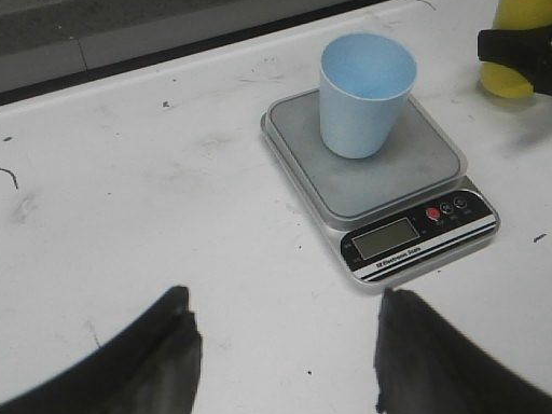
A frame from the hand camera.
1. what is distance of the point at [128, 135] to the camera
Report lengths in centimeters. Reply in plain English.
From where the picture was taken, the point at [128, 135] is about 50.8 cm away.
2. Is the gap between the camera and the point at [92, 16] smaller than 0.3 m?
no
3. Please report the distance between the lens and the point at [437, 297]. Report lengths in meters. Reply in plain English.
The point at [437, 297] has a depth from the camera of 0.422 m.
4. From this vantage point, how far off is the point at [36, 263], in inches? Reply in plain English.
The point at [36, 263] lies at roughly 16.8 in from the camera.
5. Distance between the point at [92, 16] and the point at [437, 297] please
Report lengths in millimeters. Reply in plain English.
A straight line from the point at [92, 16] to the point at [437, 297] would be 391 mm long.
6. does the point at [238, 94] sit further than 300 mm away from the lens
yes
